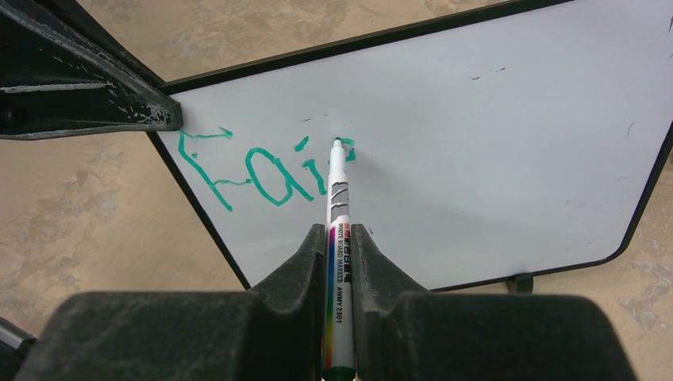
Question: depth of pixel [591, 128]
Measure in metres.
Answer: 0.197 m

Question: How far do you reckon pixel [141, 23] is from pixel [386, 22] in metres?
Answer: 0.313 m

Question: Depth reading at pixel [386, 22] in metres?
Answer: 0.389 m

